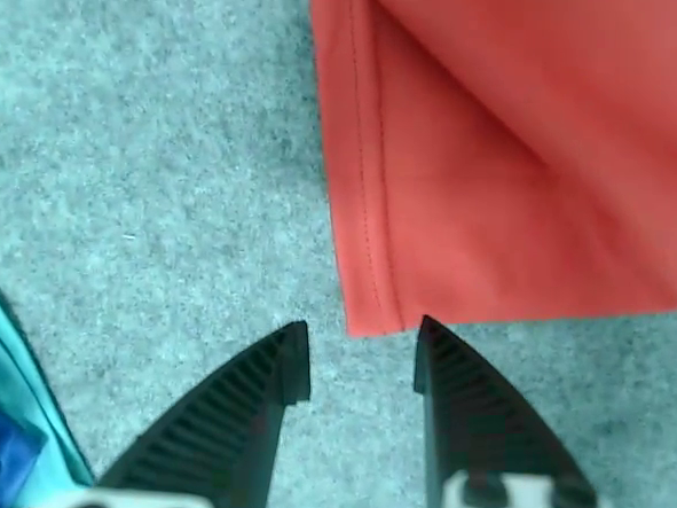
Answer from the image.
(1) depth from camera for point column 178, row 101
In centimeters, please. Number only.
Solution: 15.4
(2) depth from camera for point column 321, row 466
In centimeters, please. Number only.
Solution: 19.9
(3) depth from camera for point column 280, row 162
In centimeters, please. Number only.
Solution: 15.8
